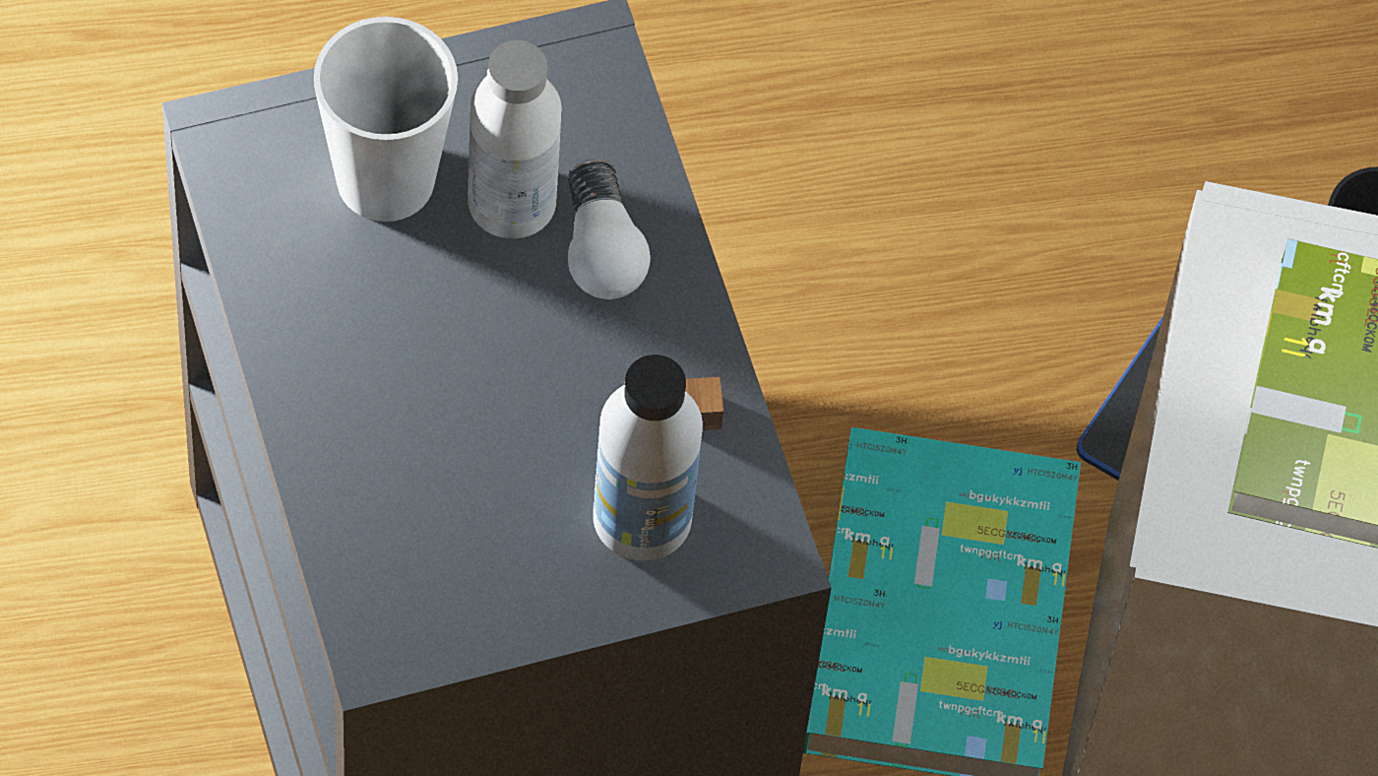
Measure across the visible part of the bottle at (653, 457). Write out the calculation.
Physical size ≈ 5.0 cm
Opposite edges: (597, 452), (698, 462)
Size in pixels = sqrt((698 - 597)^2 + (462 - 452)^2) = 101 px
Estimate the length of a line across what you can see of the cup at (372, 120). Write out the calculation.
Physical size ≈ 6.7 cm
Opposite edges: (326, 132), (453, 102)
Size in pixels = sqrt((453 - 326)^2 + (132 - 102)^2) = 130 px
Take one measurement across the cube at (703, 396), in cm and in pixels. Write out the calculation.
Physical size ≈ 2.7 cm
Opposite edges: (702, 378), (707, 430)
Size in pixels = sqrt((707 - 702)^2 + (430 - 378)^2) = 52 px
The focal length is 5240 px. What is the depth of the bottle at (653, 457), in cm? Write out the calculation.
Distance from the camera = focal length * physical size / size in pixels = 5240 * 5.0 / 101 = 259.4 cm
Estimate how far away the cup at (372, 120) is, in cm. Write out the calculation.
Distance from the camera = focal length * physical size / size in pixels = 5240 * 6.7 / 130 = 270.1 cm
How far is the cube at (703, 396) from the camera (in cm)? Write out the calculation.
Distance from the camera = focal length * physical size / size in pixels = 5240 * 2.7 / 52 = 272.1 cm
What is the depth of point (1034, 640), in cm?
312.6
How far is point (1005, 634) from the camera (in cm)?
312.7
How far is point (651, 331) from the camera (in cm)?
273.9
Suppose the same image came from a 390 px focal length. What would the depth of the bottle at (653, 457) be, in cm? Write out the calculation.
Distance from the camera = focal length * physical size / size in pixels = 390 * 5.0 / 101 = 19.3 cm
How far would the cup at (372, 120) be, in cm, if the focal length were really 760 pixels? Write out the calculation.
Distance from the camera = focal length * physical size / size in pixels = 760 * 6.7 / 130 = 39.2 cm
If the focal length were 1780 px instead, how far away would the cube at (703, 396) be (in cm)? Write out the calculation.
Distance from the camera = focal length * physical size / size in pixels = 1780 * 2.7 / 52 = 92.4 cm
